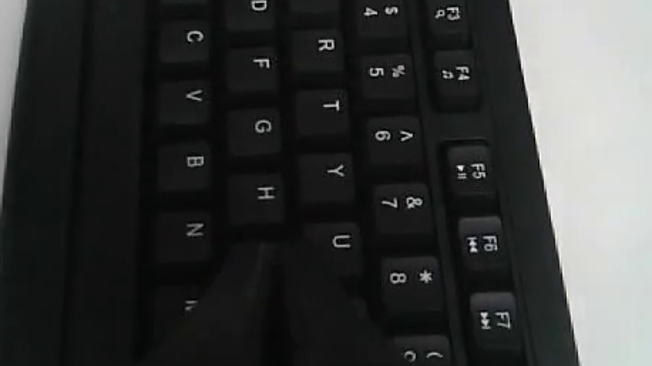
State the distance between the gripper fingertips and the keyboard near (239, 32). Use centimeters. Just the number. 10.4
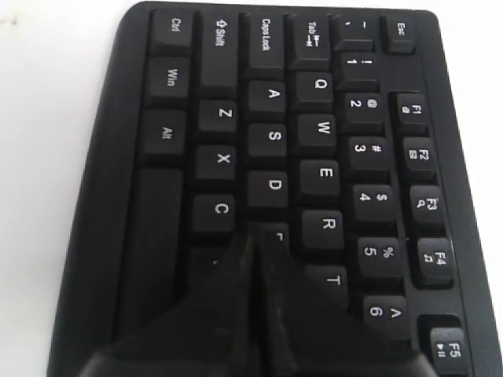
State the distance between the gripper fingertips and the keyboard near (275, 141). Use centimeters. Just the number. 5.3
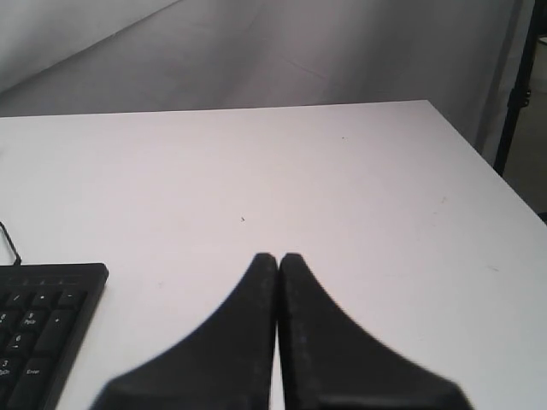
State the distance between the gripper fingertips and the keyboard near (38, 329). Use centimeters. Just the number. 25.7
